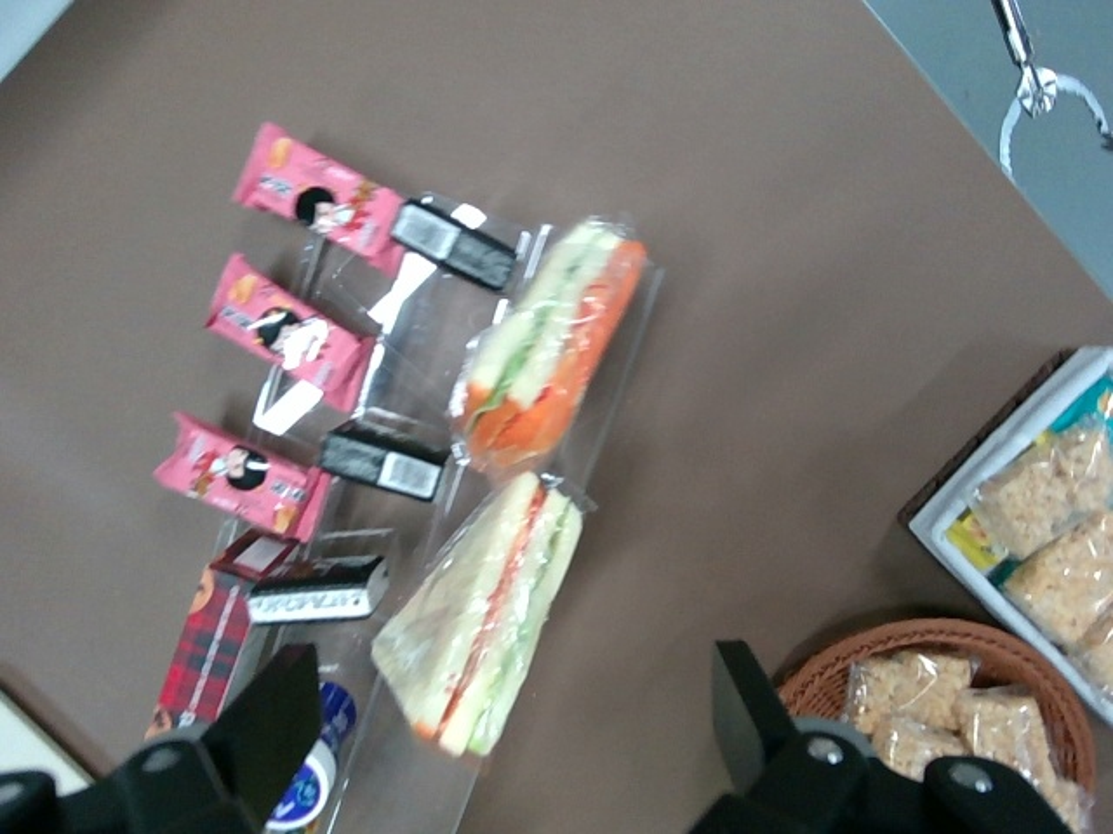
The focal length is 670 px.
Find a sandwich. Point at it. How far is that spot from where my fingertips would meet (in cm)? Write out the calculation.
Where the fingertips would meet: pixel (522, 648), depth: about 15.5 cm
Sandwich: pixel (454, 652), depth: about 31.9 cm
Forward = object depth - fingertip depth = 31.9 - 15.5 = 16.4 cm
Right of the fingertips: about -4.2 cm
Down from the fingertips: about 5.9 cm
Distance = sqrt(forward^2 + right^2 + down^2) = sqrt(16.4^2 + (-4.2)^2 + 5.9^2) = 17.9 cm
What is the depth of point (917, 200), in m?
0.535
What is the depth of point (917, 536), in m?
0.573
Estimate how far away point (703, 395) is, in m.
0.550
